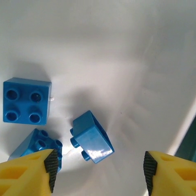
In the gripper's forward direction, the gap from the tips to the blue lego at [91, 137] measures 2.9 centimeters.
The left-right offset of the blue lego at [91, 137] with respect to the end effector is 0.7 centimeters left.
